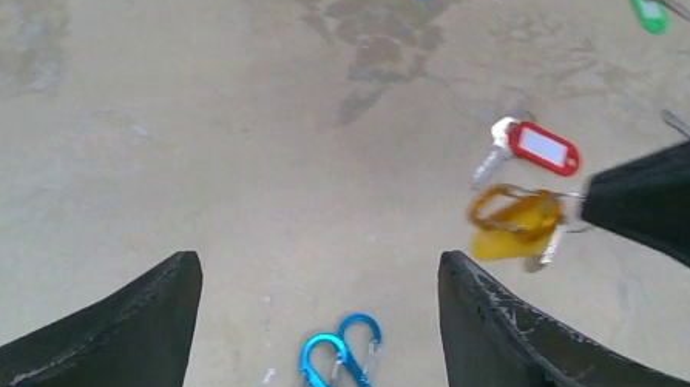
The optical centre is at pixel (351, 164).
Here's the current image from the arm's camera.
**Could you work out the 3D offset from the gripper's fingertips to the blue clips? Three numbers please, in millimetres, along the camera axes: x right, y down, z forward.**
[0, 80, 147]

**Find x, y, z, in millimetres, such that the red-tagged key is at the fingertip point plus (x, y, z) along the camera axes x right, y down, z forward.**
[116, -35, 210]

